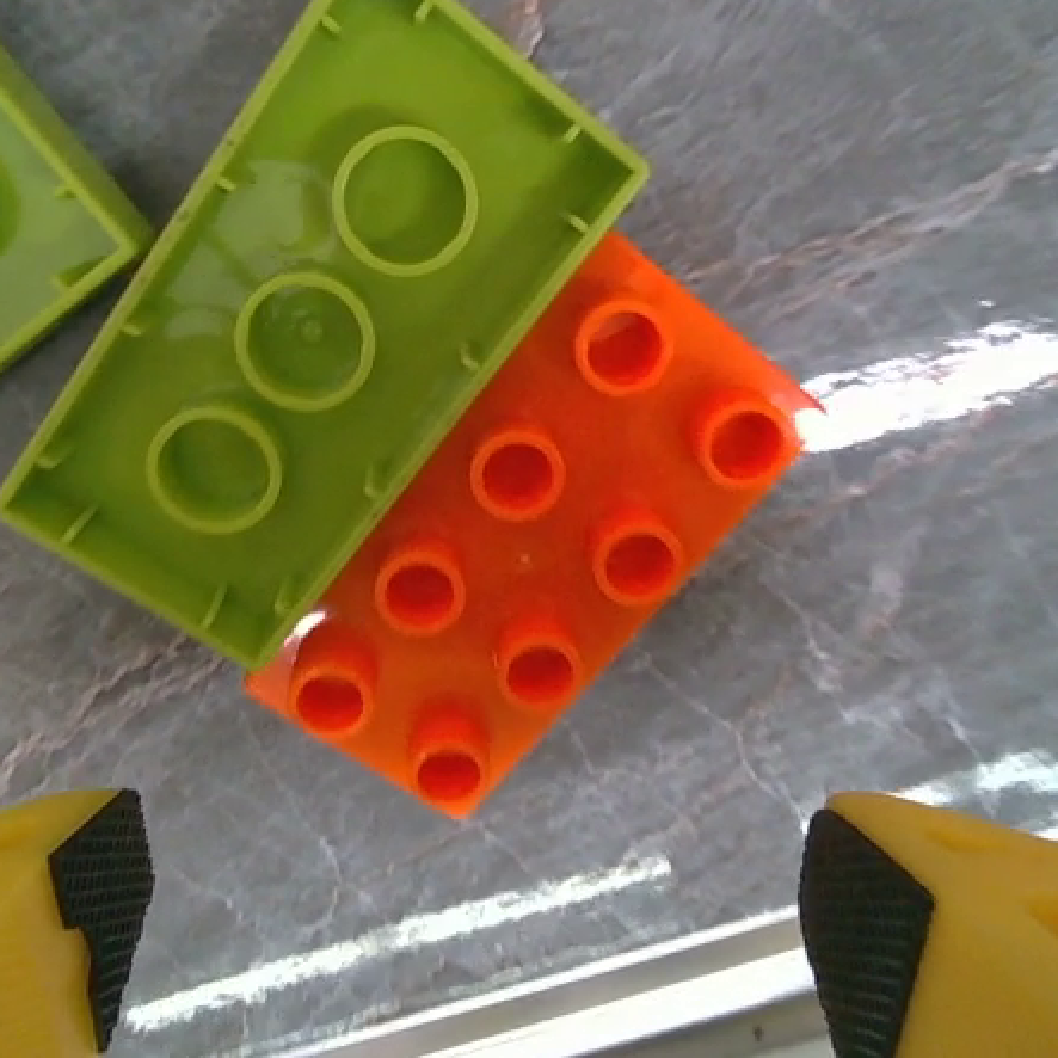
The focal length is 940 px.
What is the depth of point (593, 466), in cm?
9.5
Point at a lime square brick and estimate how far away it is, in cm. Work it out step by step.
Location: (404, 197)
Edges: (142, 603), (505, 48)
Apparent size = sqrt((505 - 142)^2 + (603 - 48)^2) = 663 px
Real size ≈ 6.2 cm
Depth = focal length * real size / apparent size = 940 * 6.2 / 663 = 8.8 cm
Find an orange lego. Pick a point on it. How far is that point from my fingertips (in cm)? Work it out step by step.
Where the fingertips would meet: pixel (475, 834), depth ≈ 9.4 cm
Orange lego: pixel (631, 431), depth ≈ 9.4 cm
Forward = object depth - fingertip depth = 9.4 - 9.4 = 0.0 cm
Right of the fingertips ≈ 1.6 cm
Down from the fingertips ≈ -4.0 cm
Distance = sqrt(forward^2 + right^2 + down^2) = sqrt(0.0^2 + 1.6^2 + (-4.0)^2) = 4.3 cm
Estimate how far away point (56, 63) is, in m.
0.090
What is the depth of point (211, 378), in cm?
9.2
